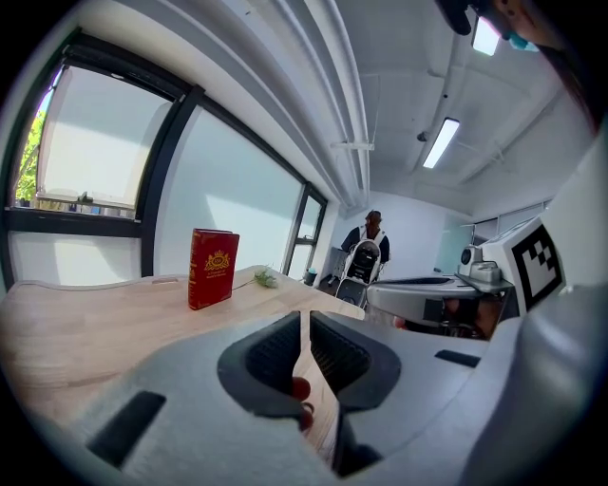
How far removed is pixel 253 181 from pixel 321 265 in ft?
6.804

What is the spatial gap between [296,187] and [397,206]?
2.650m

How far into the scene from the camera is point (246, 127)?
913 millimetres

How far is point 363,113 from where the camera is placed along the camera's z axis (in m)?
0.773

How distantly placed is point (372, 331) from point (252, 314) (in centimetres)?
52.0

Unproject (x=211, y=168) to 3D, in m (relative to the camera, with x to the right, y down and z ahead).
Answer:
(-0.667, -0.531, 0.865)

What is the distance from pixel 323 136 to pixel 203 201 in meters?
1.198

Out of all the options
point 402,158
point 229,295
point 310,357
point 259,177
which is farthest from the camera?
point 402,158

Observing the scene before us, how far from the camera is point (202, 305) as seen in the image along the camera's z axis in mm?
411

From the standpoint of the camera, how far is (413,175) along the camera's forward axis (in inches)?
114.93

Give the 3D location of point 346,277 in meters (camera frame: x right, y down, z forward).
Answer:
(0.459, 0.389, 1.481)

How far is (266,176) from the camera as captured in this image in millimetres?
1366

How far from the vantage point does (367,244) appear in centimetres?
144.2

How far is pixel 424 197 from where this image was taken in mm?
2813

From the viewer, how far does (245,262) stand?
144.9cm

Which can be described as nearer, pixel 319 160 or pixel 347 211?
pixel 319 160

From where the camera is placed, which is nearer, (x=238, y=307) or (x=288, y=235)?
(x=238, y=307)

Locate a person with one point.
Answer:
[370,235]
